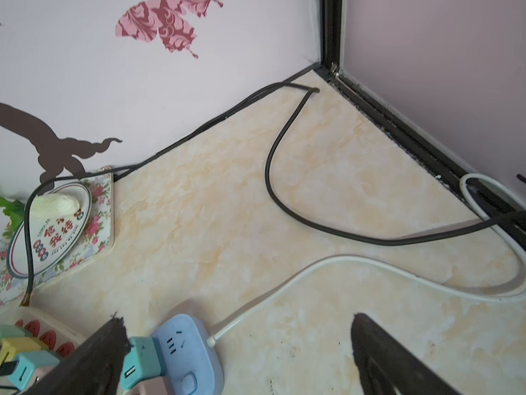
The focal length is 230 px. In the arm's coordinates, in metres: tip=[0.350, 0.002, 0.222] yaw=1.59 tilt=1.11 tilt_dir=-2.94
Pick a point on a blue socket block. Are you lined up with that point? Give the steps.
Blue socket block: pixel (37, 361)
Going straight down, the gripper lands at: (303, 358)
Error right in the picture ~ -0.310 m
Error up in the picture ~ -0.006 m
Picture right, in the arm's axes = (cos(yaw), sin(yaw)) = (cos(1.59), sin(1.59)) = (-0.019, 1.000)
Picture up, in the arm's axes = (-sin(yaw), cos(yaw)) = (-1.000, -0.019)
Move = error right * picture right + error up * picture up = -0.310 * (-0.019, 1.000) + (-0.006) * (-1.000, -0.019) = (0.012, -0.310) m
New position = tip + move = (0.350, 0.002) + (0.012, -0.310) = (0.362, -0.308) m
Distance to move = sqrt(0.012**2 + (-0.310)**2) = 0.310 m
Lined up (within 0.02 m)? 0.310 >= 0.02, so no
